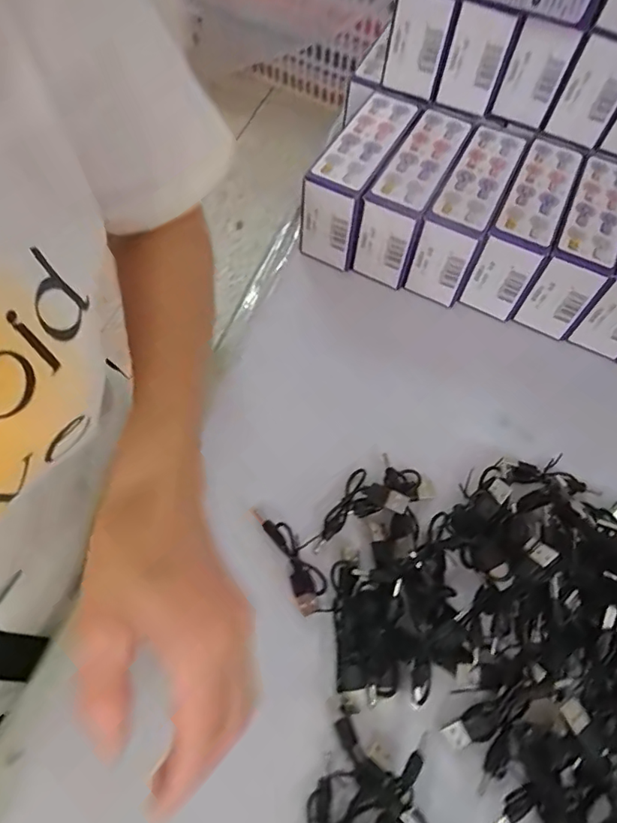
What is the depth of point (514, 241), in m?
0.416
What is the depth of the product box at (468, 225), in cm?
43.8
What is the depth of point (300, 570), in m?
0.323
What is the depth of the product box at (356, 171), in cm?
44.5
